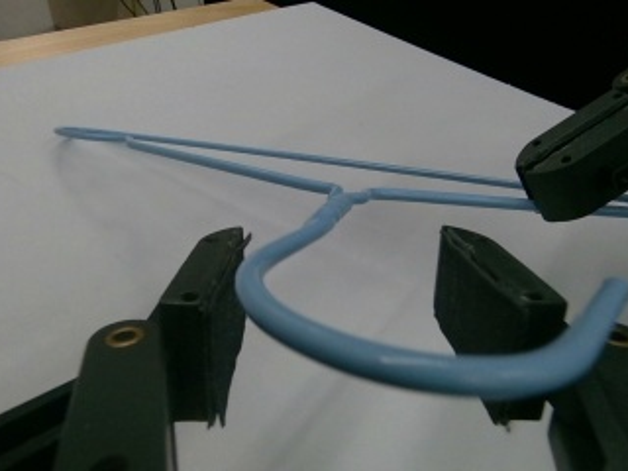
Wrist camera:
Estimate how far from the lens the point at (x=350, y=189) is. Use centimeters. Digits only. 27.4
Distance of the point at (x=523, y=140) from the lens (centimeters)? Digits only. 36.3
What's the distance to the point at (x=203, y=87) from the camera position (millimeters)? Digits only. 339
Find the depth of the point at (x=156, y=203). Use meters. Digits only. 0.236
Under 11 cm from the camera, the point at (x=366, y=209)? No.
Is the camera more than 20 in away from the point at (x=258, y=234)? No.
